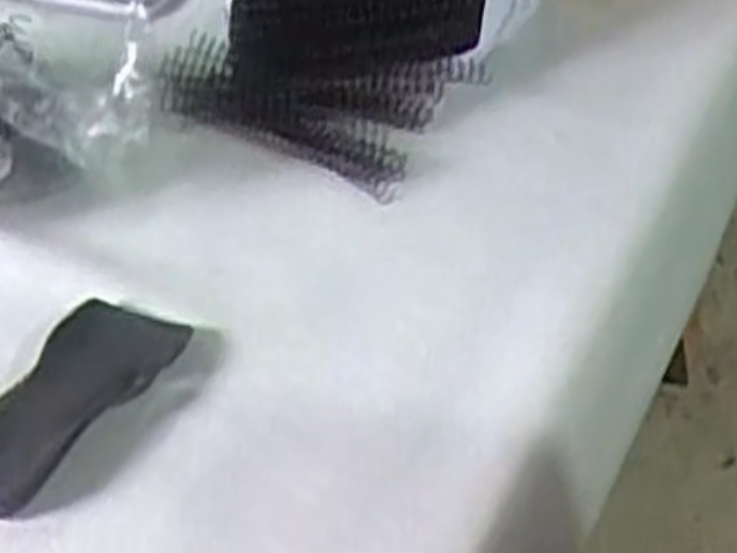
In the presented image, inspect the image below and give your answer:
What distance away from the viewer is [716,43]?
2.331ft

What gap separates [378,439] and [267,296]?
101 mm

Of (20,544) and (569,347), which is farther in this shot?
(569,347)

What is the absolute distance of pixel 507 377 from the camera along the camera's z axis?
1.731ft

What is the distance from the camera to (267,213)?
61.8 cm

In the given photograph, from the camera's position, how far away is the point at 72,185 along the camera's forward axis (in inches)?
24.28

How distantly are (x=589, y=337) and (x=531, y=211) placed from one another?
0.09 meters

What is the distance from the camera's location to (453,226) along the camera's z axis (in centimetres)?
60.7

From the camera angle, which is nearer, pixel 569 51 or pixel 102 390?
pixel 102 390

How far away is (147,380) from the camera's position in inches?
20.67

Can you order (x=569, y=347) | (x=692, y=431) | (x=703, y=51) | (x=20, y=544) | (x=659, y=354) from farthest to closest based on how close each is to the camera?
(x=692, y=431) > (x=703, y=51) > (x=659, y=354) > (x=569, y=347) > (x=20, y=544)

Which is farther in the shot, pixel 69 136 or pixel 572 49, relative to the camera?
pixel 572 49

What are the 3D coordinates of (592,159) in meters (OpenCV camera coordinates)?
(0.118, -0.062, 0.634)

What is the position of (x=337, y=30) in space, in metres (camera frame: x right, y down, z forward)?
(-0.018, -0.140, 0.678)

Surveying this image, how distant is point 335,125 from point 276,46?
7.0 cm

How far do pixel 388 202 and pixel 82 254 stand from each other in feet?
0.52

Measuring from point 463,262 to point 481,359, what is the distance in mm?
65

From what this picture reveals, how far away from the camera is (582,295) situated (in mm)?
562

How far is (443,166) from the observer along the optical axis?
639 millimetres

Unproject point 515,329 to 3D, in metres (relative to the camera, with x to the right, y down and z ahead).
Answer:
(0.066, 0.024, 0.549)

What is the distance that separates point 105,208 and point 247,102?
10.4cm

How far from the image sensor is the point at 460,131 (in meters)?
0.66

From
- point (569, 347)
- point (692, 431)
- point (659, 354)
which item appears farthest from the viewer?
point (692, 431)
